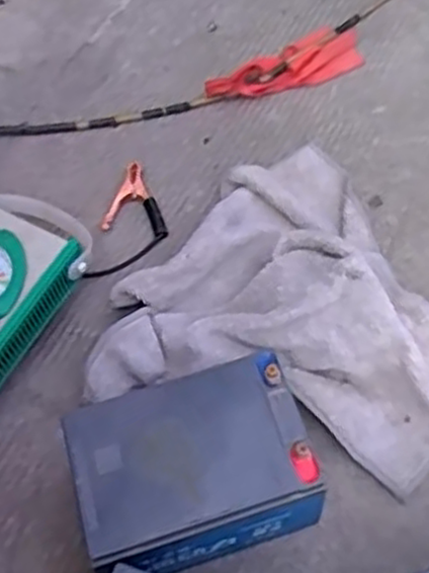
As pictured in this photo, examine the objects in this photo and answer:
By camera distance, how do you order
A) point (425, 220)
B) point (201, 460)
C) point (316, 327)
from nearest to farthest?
1. point (201, 460)
2. point (316, 327)
3. point (425, 220)

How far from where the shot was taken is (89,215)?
68.4 cm

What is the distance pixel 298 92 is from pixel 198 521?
0.462 m

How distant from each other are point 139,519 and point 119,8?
605 millimetres

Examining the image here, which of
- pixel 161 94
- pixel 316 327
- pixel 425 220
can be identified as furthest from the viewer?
pixel 161 94

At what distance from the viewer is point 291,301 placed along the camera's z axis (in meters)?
0.532

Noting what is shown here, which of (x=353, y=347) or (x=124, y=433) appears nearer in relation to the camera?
(x=124, y=433)

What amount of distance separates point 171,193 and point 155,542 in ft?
1.118

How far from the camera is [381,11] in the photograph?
0.800 m

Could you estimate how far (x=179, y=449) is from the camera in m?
0.471

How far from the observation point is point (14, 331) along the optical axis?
0.567m

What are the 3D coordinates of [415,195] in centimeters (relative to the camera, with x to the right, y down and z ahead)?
(18.7, -8.5, 67.7)

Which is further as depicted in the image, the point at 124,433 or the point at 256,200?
the point at 256,200

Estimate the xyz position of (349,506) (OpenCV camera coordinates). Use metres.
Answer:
(0.098, 0.159, 0.536)

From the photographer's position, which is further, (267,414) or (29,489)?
(29,489)

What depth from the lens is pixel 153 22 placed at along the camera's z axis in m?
0.822

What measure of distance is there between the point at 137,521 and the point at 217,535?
5.6 centimetres

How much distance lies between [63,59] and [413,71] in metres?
0.377

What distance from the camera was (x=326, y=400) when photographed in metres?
0.548

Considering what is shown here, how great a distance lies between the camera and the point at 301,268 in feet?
1.794

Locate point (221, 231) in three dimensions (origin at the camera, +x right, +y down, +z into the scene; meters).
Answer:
(0.006, -0.046, 0.602)

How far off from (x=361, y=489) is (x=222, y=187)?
0.292 m

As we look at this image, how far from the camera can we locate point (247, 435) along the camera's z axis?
470 millimetres
